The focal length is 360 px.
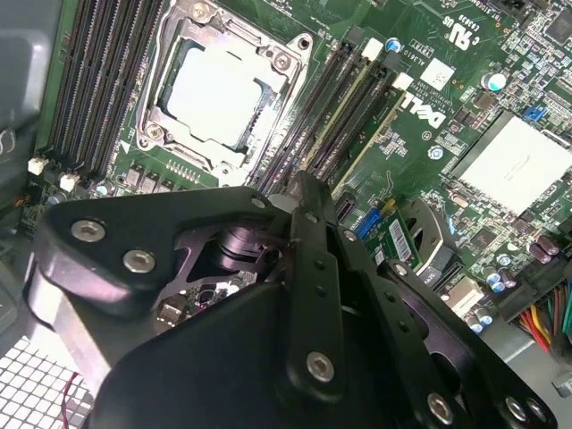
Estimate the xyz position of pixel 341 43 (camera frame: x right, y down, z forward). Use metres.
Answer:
(0.027, -0.079, 0.164)

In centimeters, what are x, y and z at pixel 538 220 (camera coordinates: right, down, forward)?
(15.3, 0.5, 21.1)

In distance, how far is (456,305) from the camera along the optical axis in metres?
0.228

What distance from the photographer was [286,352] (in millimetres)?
65

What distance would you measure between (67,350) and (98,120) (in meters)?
0.167

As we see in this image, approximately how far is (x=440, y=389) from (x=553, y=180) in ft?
0.551

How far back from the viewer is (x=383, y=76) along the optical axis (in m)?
0.170

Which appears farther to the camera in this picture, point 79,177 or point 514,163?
point 79,177

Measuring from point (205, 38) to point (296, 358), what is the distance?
0.165 metres

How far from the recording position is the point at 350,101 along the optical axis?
186 millimetres

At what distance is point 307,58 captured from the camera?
0.181 meters

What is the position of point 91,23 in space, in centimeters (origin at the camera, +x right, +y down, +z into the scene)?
(-10.1, -9.8, 18.2)

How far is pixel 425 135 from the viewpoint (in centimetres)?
19.4

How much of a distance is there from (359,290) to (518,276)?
179mm

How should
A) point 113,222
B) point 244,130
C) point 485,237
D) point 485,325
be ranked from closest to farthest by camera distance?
point 113,222
point 244,130
point 485,237
point 485,325

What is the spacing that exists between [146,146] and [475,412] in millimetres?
201

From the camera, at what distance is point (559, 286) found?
7.96 inches

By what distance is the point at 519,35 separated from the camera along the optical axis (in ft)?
0.550

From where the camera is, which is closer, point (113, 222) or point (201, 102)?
point (113, 222)

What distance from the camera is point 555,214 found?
0.681ft

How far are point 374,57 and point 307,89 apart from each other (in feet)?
0.126

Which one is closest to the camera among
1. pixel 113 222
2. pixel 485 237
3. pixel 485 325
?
pixel 113 222

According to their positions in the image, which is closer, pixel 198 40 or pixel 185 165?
pixel 198 40
